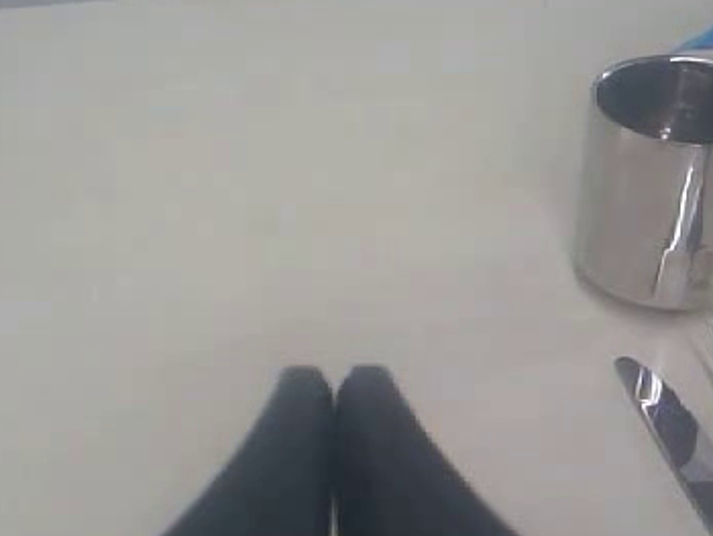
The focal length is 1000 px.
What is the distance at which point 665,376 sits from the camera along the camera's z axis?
0.365 metres

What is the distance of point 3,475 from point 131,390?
0.169 ft

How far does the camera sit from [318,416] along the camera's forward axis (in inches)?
3.93

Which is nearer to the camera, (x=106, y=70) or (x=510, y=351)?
(x=510, y=351)

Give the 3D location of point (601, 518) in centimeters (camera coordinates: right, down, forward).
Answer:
(7.5, 7.7, 31.9)

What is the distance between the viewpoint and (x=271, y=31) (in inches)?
23.62

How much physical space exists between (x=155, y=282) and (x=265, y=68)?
0.632 feet

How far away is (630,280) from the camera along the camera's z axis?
1.263 feet

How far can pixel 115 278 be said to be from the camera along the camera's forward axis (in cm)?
41.6

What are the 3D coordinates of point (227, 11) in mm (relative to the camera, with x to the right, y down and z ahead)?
(-82, -163, 626)

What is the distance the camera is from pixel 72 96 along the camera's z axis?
21.32 inches

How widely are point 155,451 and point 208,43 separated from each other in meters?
0.315

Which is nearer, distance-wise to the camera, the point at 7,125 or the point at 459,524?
the point at 459,524

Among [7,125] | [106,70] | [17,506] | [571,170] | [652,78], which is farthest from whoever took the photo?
[106,70]

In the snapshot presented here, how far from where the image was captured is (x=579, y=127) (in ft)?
1.644

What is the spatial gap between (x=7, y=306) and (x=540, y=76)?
0.306 metres

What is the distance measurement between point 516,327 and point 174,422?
0.435 feet

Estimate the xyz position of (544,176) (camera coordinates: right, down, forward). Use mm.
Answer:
(88, -43, 468)

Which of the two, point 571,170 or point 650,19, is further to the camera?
point 650,19

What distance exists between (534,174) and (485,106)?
6.7 cm

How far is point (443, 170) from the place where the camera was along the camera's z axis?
1.557 ft

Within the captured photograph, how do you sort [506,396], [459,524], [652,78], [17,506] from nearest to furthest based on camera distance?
[459,524]
[17,506]
[506,396]
[652,78]

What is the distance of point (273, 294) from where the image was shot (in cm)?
40.5
